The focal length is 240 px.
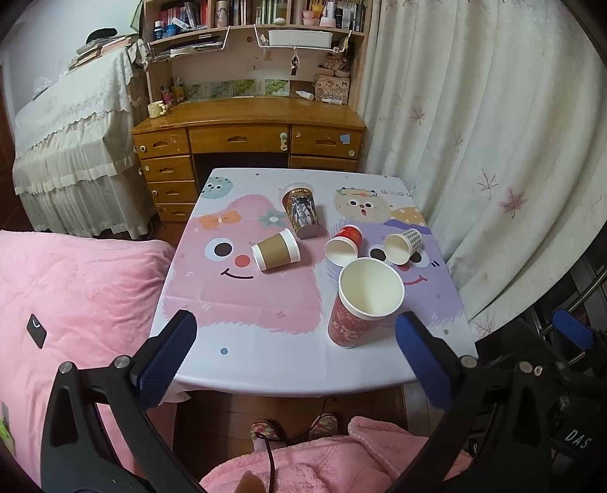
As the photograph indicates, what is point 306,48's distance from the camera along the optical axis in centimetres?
98.4

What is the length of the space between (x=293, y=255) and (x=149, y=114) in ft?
4.741

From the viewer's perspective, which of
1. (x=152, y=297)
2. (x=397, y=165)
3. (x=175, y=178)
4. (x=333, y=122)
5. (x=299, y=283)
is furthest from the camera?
(x=175, y=178)

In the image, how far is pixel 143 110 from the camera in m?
1.123

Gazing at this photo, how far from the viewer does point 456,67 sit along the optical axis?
1.335ft

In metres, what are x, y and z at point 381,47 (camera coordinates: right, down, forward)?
(0.389, -0.961, 0.791)

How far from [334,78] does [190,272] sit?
4.920ft

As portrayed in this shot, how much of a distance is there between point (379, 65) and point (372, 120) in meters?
0.306

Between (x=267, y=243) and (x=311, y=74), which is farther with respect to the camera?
(x=311, y=74)

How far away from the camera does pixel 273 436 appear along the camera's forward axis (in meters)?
0.767

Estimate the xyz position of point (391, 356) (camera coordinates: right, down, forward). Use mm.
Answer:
(187, 235, 440)

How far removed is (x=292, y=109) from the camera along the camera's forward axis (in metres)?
1.232

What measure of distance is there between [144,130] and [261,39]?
852 mm

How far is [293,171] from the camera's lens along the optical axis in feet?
2.852

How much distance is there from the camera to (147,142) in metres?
1.074

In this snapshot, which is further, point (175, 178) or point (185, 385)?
point (175, 178)

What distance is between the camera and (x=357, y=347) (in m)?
0.452

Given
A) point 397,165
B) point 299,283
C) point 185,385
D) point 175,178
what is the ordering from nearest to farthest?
point 185,385
point 299,283
point 397,165
point 175,178

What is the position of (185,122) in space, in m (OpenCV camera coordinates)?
(-0.643, -0.675, 1.043)

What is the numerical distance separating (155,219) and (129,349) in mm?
1432

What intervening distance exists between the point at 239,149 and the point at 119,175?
836 millimetres

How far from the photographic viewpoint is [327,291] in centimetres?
54.0

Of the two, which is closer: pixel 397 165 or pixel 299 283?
pixel 299 283
